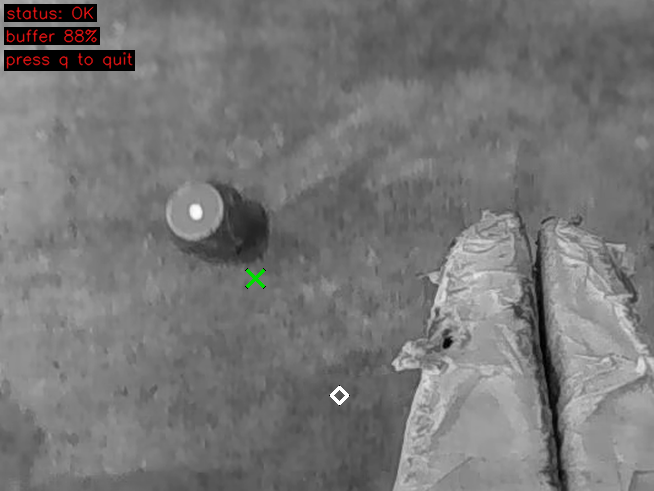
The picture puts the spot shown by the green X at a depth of 68.3 cm.
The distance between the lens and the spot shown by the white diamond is 64.2 cm.
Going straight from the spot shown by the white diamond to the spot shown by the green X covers 12.2 cm.
